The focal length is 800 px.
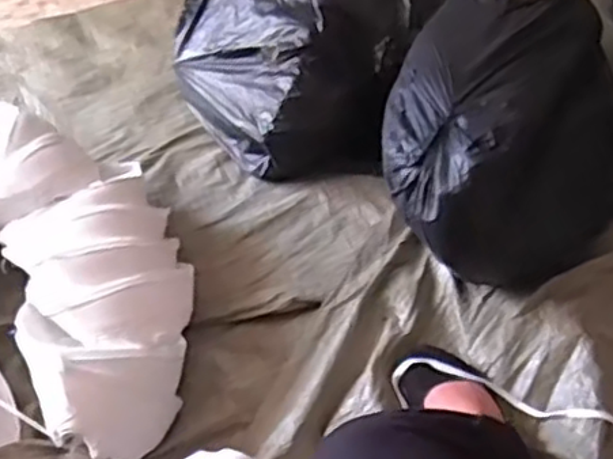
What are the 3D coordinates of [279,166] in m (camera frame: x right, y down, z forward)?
(-0.033, -0.086, 1.141)

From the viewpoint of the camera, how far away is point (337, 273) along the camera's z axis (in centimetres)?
106.6

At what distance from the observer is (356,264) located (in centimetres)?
107.1

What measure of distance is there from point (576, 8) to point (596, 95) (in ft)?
0.457

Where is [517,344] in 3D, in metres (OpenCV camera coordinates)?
(0.264, 0.143, 0.965)

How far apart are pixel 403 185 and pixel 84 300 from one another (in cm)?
38.1

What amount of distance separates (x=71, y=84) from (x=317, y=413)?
71.2 cm

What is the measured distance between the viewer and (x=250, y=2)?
1148 millimetres

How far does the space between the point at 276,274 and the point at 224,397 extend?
0.182 metres

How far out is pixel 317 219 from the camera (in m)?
1.127

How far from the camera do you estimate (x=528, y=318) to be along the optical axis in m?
0.974

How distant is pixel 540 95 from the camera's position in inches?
36.85

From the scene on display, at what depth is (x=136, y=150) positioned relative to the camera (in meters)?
1.236

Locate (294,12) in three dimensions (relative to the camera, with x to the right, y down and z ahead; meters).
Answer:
(-0.011, -0.289, 1.110)

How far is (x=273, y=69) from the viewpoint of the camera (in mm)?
1122

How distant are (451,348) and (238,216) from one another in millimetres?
354

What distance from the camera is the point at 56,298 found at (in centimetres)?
94.3
